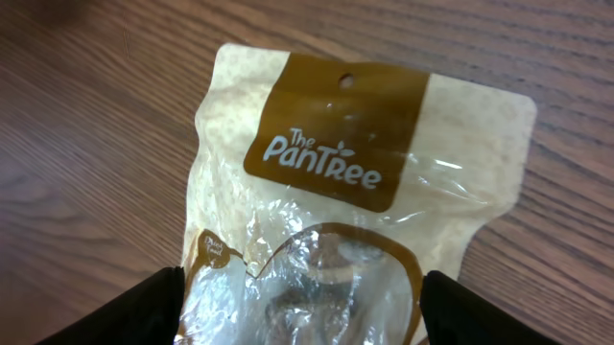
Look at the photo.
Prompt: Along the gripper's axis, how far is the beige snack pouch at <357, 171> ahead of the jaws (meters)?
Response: about 0.060 m

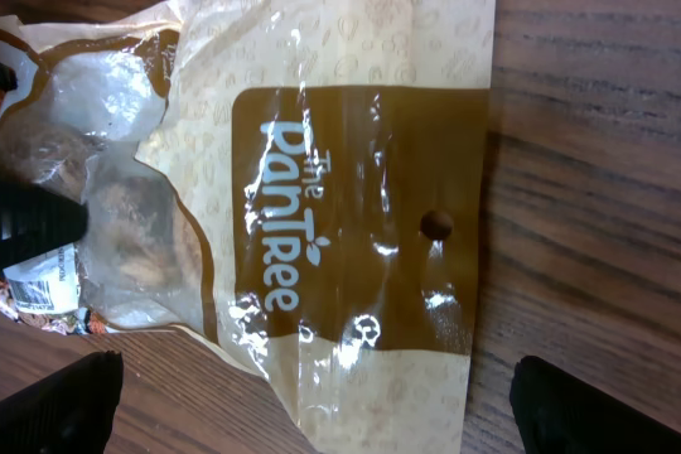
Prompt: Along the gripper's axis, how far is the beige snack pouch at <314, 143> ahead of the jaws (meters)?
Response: about 0.046 m

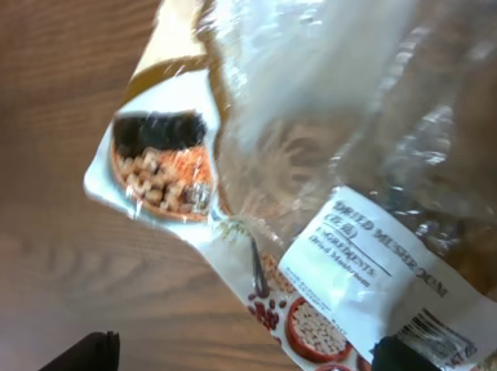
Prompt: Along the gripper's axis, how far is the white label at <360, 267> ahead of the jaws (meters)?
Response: about 0.011 m

